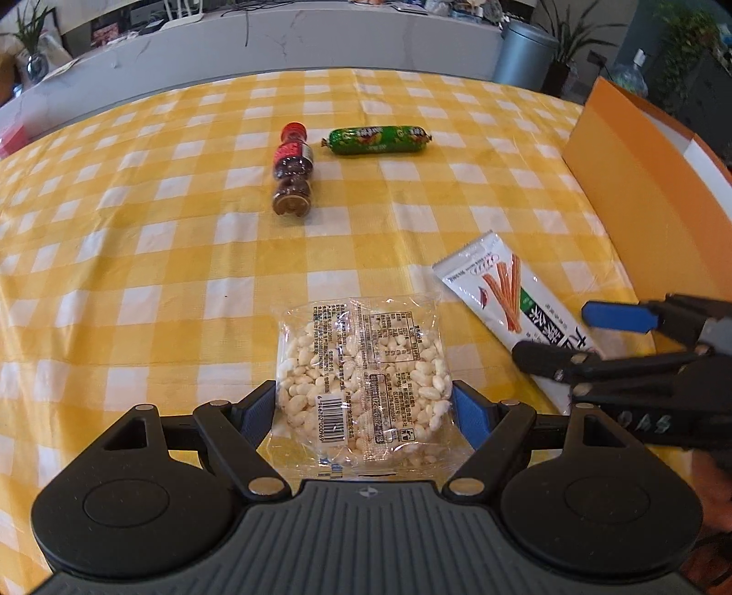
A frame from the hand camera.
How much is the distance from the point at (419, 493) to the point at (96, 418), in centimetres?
~18.4 centimetres.
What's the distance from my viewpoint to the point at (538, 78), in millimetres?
~1160 millimetres.
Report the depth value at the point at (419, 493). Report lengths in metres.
~0.060 metres.
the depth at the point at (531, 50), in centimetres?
~103.6 centimetres.
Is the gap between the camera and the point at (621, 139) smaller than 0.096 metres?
No.
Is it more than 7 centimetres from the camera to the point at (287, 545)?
No.
